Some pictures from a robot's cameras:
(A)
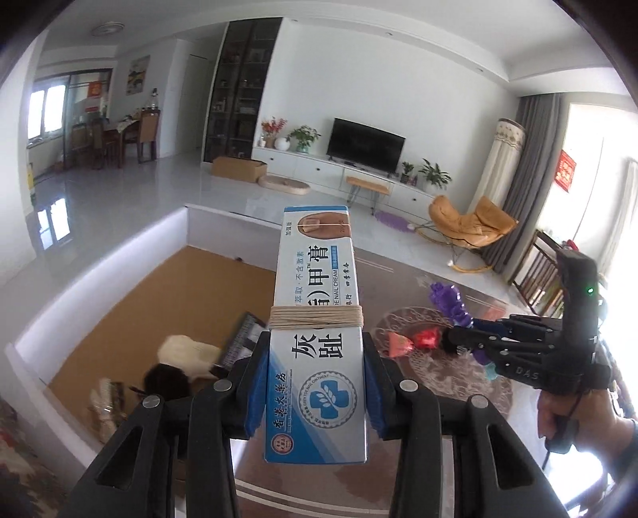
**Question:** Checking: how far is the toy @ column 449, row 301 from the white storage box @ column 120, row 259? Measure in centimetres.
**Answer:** 51.9 cm

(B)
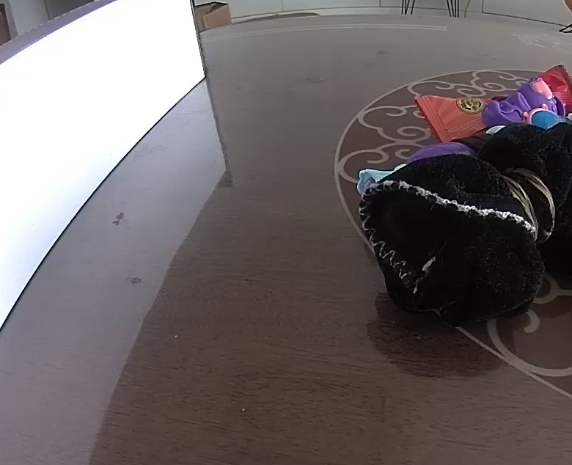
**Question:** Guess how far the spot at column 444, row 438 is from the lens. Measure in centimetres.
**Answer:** 10.5 cm

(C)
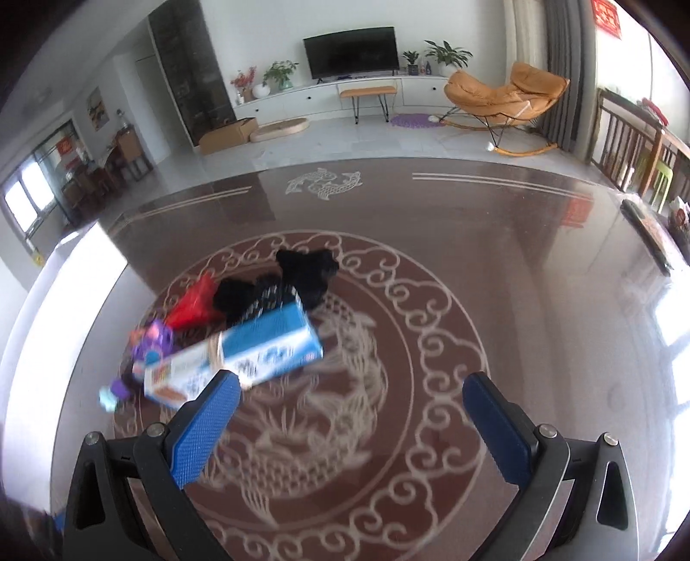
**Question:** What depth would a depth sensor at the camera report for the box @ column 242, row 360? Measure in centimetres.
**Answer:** 16.2 cm

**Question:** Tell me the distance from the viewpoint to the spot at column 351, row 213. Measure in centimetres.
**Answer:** 29.6 cm

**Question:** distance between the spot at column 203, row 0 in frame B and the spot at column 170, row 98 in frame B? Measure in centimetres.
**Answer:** 313.8 cm

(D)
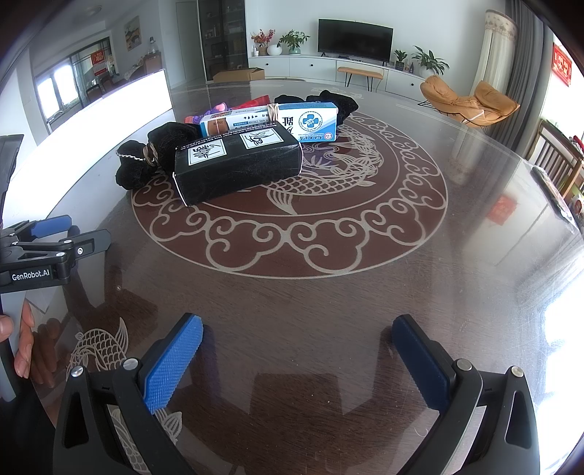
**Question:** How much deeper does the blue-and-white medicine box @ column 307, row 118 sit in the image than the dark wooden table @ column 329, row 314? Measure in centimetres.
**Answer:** 7.6 cm

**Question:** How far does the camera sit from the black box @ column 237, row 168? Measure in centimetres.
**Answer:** 15.6 cm

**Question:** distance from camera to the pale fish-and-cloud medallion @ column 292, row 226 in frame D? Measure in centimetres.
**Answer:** 14.7 cm

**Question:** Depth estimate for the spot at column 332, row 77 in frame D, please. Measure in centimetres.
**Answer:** 217.8 cm

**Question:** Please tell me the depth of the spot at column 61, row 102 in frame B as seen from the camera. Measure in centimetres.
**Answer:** 22.0 cm

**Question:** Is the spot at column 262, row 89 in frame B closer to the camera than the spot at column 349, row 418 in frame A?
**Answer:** no

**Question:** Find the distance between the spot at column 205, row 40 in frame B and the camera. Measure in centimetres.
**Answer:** 51.2 cm

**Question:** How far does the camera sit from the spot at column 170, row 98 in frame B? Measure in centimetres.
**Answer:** 33.2 cm

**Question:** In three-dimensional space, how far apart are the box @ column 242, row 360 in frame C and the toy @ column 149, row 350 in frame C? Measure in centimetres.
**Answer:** 12.3 cm

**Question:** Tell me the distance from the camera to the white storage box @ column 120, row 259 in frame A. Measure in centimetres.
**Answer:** 34.9 cm

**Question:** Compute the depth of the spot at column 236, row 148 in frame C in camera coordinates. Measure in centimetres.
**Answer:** 236.6 cm

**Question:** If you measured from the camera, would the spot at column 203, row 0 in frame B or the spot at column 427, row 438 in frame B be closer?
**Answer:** the spot at column 427, row 438 in frame B

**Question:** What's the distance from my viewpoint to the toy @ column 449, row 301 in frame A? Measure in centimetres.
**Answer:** 23.7 cm

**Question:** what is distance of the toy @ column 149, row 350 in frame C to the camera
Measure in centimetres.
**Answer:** 19.4 cm

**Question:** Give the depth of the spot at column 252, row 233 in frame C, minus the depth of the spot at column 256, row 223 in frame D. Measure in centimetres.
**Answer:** 15.7 cm

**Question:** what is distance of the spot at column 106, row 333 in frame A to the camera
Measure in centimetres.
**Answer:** 29.1 cm

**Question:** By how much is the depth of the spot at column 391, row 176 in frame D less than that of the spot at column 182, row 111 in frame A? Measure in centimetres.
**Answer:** 307.7 cm

